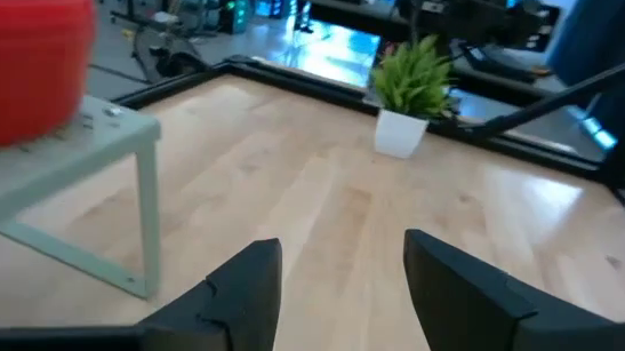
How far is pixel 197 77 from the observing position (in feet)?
2.14

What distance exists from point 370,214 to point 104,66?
295.9 cm

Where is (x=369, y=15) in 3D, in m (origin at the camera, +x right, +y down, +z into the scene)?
(0.155, -0.435, 1.010)

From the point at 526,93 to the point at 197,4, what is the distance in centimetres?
410.2

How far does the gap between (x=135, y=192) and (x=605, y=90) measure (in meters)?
0.69

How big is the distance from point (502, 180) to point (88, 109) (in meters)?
0.55

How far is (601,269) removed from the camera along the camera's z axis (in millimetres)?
413

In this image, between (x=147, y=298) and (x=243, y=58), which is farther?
(x=243, y=58)

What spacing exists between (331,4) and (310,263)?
900 millimetres

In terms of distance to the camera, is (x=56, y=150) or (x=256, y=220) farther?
(x=256, y=220)

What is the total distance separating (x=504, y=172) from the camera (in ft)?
1.96

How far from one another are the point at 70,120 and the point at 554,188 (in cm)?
64.2

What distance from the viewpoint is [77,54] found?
0.16m

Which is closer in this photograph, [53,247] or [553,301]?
[553,301]

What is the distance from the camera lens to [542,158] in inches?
25.81

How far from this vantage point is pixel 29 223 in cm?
30.0

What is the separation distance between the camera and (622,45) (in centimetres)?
340.2

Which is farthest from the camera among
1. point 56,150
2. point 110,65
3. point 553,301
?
point 110,65

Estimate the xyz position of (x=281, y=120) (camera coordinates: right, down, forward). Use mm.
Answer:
(-50, -88, 595)

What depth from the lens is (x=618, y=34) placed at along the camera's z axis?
342.7 cm

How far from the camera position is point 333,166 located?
49.5 cm

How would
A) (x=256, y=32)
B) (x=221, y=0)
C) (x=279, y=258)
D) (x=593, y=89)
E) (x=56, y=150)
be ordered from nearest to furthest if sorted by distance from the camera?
(x=279, y=258), (x=56, y=150), (x=593, y=89), (x=221, y=0), (x=256, y=32)

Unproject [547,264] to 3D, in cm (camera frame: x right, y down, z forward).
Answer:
(25.4, 9.6, 40.0)
